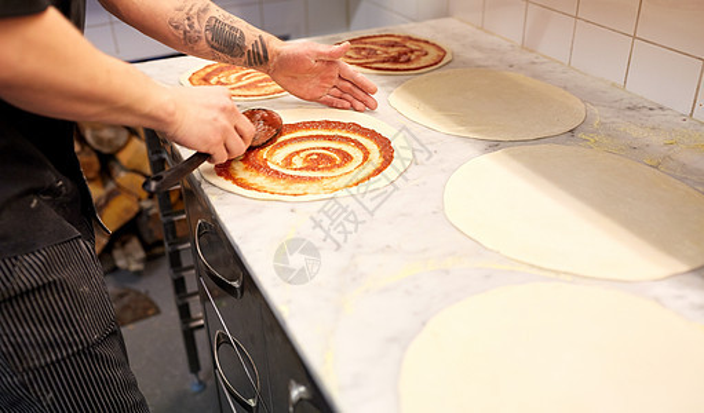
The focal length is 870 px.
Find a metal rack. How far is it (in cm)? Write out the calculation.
Position in the image: (177, 259)
Endpoints: (154, 132), (201, 388)
Size in pixels = sqrt((201 - 154)^2 + (388 - 132)^2) = 260 px
True size: about 51.1 cm
Distance = focal length * true size / size in pixels = 870 * 51.1 / 260 = 171.0 cm
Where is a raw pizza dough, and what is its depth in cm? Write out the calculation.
Position in the image: (327, 153)
Endpoints: (203, 175), (409, 145)
Size in pixels = sqrt((409 - 203)^2 + (175 - 145)^2) = 208 px
True size: about 28.8 cm
Distance = focal length * true size / size in pixels = 870 * 28.8 / 208 = 120.5 cm
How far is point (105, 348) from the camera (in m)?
1.060
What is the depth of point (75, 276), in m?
1.017
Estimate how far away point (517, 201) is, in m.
1.092
